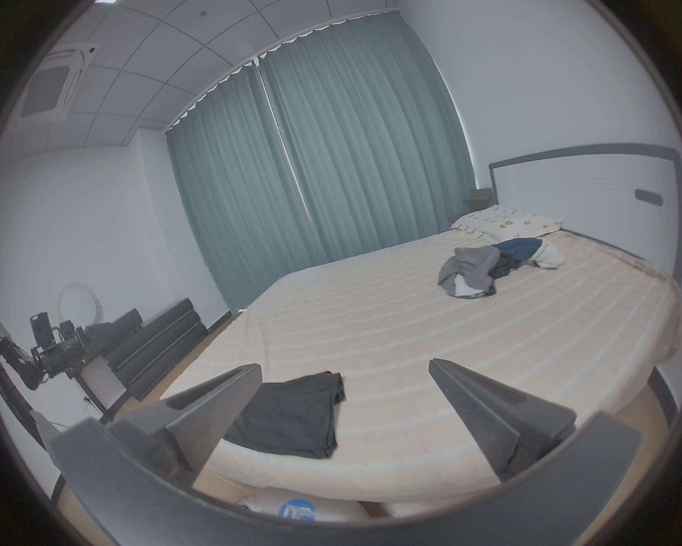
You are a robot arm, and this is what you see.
How far is it from the surface at [265, 318] over to the surface at [447, 329]? Report lengths in centimetres. Digits only.
Answer: 84.3
Find the distance between the surface at [334, 290] and the camera. Report lengths in centimetres. Digits only.
Answer: 100.3
how about the surface at [277, 147], is it farther than 400 cm from the camera
True or false?
Answer: False
Depth to the surface at [233, 250], please. Report lengths in centimetres. Digits only.
Answer: 207.2
Tell me if the surface at [265, 318] is nearer to the camera than 200 cm. True or false?
Answer: True
camera to the surface at [326, 108] distance pls
Report lengths in centimetres. Digits only.
Answer: 137.6
